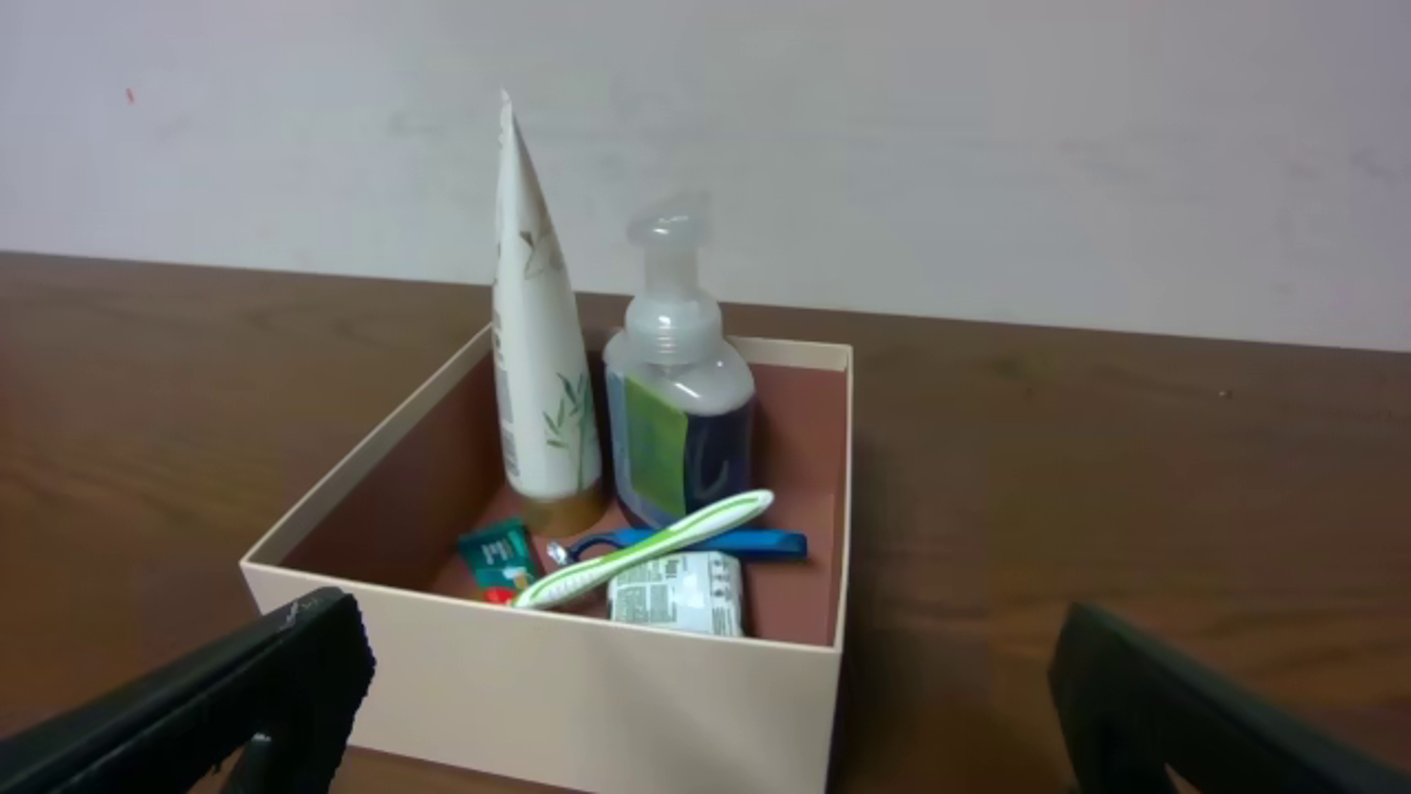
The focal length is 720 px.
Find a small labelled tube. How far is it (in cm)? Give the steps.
Location: (677, 596)
Opposite edges: (607, 594), (739, 594)
Size in pixels = 739 - 607 = 132 px
True size: about 5.4 cm
Depth = focal length * true size / size in pixels = 720 * 5.4 / 132 = 29.5 cm
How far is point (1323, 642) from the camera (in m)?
0.30
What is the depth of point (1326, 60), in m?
0.45
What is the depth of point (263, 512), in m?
0.39
